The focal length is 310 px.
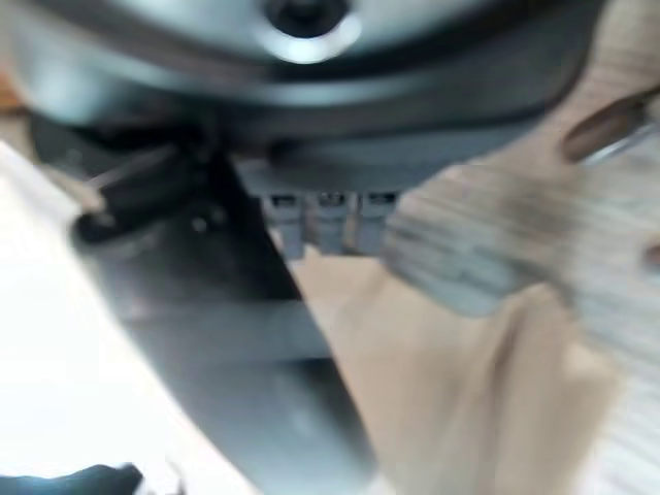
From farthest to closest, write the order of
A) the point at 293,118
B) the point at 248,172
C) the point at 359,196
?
the point at 359,196, the point at 248,172, the point at 293,118

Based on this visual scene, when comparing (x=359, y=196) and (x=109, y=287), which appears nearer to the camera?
(x=109, y=287)

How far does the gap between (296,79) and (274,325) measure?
5.2 cm

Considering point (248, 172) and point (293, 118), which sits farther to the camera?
point (248, 172)

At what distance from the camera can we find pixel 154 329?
67 millimetres

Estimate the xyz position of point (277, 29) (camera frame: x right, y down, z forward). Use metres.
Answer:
(-0.008, -0.035, 0.048)

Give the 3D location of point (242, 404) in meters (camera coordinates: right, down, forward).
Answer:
(-0.021, 0.036, 0.076)

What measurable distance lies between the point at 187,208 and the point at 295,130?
1.10 inches

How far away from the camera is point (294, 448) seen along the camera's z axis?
8.2 cm

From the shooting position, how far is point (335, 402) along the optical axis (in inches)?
3.52

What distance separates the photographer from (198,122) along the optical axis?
6.1 centimetres

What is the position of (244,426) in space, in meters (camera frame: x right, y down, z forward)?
(-0.021, 0.042, 0.078)

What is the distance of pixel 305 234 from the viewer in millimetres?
179

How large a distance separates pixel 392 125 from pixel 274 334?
0.174ft

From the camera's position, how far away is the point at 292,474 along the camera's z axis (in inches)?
3.36

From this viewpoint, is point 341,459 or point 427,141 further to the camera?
point 341,459

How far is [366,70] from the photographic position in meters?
0.052

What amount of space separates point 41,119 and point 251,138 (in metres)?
0.038

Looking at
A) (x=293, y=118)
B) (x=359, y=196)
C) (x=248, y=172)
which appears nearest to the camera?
(x=293, y=118)

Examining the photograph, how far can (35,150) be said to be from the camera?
62mm

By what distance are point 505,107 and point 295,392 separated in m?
0.077

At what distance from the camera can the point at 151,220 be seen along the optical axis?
0.064m
